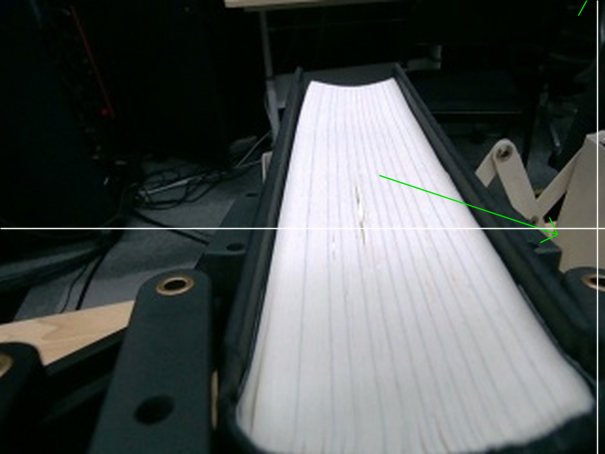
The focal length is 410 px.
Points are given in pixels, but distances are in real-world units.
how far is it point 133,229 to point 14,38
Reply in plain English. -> About 0.68 metres apart.
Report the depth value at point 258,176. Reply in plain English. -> 1.81 metres.
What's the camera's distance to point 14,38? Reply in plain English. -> I'd say 1.13 metres.
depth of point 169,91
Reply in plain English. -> I'd estimate 1.58 metres.
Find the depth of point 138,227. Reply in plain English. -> The camera is 1.57 metres from point 138,227.
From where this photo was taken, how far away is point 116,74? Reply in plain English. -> About 1.67 metres from the camera.
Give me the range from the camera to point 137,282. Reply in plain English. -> Approximately 1.33 metres.
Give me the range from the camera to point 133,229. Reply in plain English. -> The camera is 1.57 metres from point 133,229.
